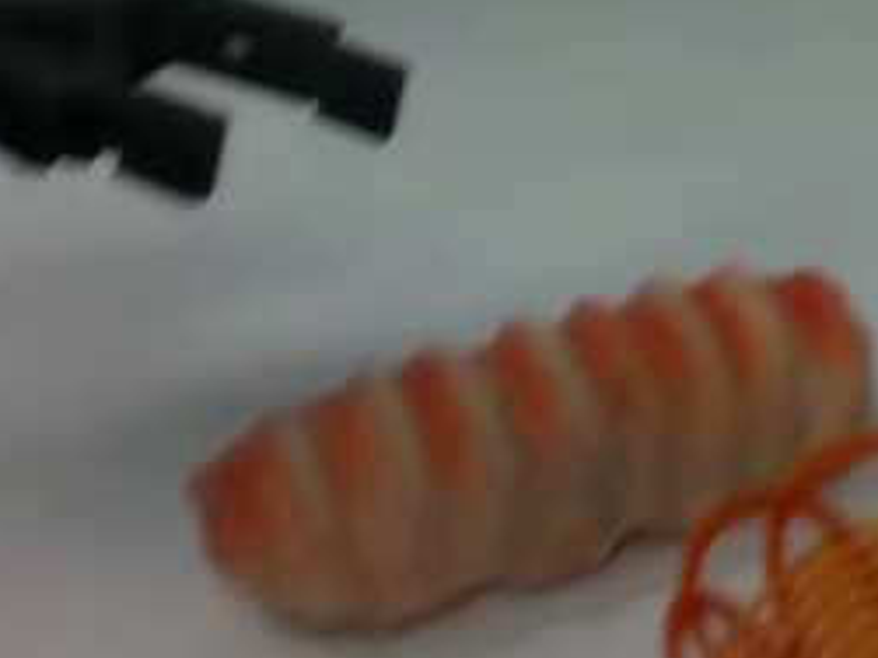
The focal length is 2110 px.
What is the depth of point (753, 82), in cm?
70.7
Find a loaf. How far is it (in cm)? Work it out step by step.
Pixel: (452, 477)
Endpoints: (213, 555), (869, 345)
Apparent size = √((869 - 213)² + (555 - 345)²) = 689 px
True size ≈ 14.0 cm
Distance from the camera = focal length × true size / apparent size = 2110 × 14.0 / 689 = 42.9 cm
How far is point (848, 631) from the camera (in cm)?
35.4
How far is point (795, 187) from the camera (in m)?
0.614
